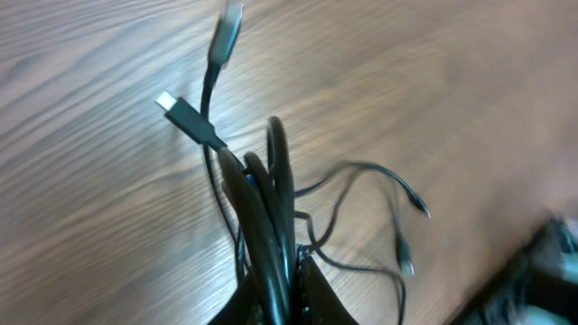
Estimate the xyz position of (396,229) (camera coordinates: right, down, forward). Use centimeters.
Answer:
(13.4, 8.4, 36.8)

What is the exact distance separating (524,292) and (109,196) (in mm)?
530

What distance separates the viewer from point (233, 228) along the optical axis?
11.17 inches

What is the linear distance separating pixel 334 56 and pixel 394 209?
0.651 ft

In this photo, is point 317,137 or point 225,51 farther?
point 317,137

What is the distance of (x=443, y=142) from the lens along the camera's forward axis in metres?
0.399

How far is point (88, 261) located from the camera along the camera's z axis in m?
0.235

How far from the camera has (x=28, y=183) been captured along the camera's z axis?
8.63 inches

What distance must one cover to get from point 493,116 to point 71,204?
0.538 meters

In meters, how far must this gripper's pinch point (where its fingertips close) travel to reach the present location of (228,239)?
0.200

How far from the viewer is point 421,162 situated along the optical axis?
15.07 inches

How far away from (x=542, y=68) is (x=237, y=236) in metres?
0.573

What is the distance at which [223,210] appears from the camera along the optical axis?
27.9 cm

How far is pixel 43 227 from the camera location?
223 mm

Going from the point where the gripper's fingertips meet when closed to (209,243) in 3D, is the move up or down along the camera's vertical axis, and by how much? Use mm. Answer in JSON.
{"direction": "down", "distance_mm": 42}

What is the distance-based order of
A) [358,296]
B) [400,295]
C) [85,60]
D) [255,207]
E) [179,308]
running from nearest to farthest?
[255,207]
[85,60]
[179,308]
[358,296]
[400,295]

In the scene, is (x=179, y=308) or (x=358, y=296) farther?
(x=358, y=296)

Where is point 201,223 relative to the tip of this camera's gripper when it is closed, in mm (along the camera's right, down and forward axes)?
(-81, 22, 176)

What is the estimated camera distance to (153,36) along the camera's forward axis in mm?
252

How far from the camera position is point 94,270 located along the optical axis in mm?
237

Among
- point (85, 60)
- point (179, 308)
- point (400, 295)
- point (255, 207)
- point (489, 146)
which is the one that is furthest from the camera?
point (489, 146)

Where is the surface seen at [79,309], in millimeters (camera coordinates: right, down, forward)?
(-169, 118, 234)

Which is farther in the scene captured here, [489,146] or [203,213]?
[489,146]

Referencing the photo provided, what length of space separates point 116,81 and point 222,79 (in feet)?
0.291

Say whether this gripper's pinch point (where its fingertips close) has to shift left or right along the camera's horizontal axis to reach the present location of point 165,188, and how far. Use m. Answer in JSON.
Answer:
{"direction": "left", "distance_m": 0.109}

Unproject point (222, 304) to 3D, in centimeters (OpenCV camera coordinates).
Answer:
(-6.5, 13.7, 28.1)

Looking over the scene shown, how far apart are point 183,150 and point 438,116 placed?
32.8 centimetres
